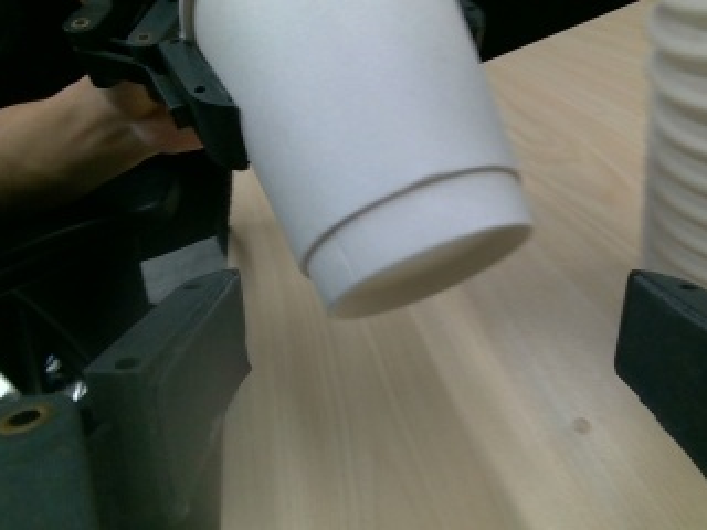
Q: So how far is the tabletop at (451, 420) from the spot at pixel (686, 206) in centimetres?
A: 11.9 centimeters
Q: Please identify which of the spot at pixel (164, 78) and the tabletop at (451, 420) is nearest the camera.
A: the spot at pixel (164, 78)
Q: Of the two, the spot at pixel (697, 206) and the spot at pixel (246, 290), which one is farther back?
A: the spot at pixel (246, 290)
